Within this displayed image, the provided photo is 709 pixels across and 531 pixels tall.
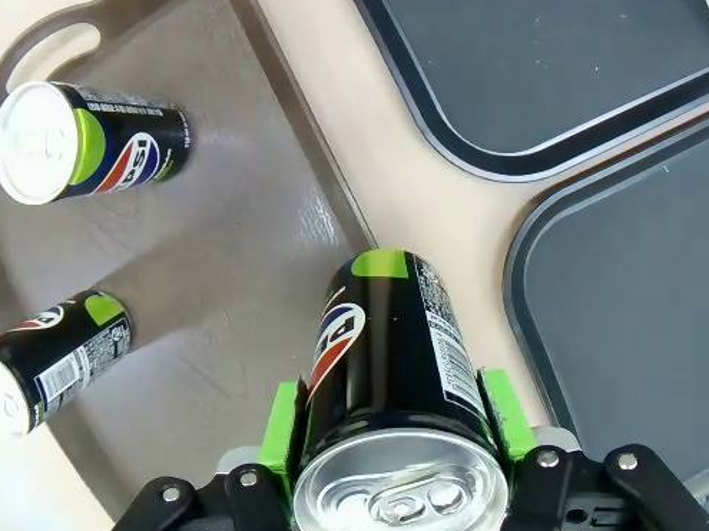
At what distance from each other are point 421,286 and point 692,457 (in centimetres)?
29.7

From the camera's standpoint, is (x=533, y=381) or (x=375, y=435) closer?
(x=375, y=435)

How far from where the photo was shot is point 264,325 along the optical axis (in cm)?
31.3

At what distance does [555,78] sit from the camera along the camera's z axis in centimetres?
26.1

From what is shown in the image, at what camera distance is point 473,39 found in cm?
26.1

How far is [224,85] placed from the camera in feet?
0.923

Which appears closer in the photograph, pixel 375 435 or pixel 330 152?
pixel 375 435

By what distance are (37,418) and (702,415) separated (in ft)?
1.363

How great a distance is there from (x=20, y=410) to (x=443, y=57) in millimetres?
289

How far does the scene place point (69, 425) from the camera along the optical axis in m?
0.345

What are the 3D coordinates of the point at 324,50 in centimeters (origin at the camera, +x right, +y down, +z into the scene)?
(-1.8, -12.1, 27.3)

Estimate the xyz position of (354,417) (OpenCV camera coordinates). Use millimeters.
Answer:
(0, 33, 109)

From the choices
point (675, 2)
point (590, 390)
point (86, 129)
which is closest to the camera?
point (86, 129)

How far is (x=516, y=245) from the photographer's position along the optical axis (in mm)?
285

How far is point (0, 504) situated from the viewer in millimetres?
406

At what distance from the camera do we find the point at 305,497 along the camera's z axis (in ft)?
0.359

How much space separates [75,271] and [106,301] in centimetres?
4.1

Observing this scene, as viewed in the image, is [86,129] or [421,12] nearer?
[86,129]

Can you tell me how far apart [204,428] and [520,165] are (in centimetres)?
26.8

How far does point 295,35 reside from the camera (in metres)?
0.273

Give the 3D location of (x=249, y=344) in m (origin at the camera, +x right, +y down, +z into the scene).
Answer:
(-0.066, 0.049, 0.318)

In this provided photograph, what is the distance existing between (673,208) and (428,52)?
172 millimetres

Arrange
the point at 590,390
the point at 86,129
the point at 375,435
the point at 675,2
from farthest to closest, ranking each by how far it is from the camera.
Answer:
the point at 590,390 > the point at 675,2 > the point at 86,129 > the point at 375,435
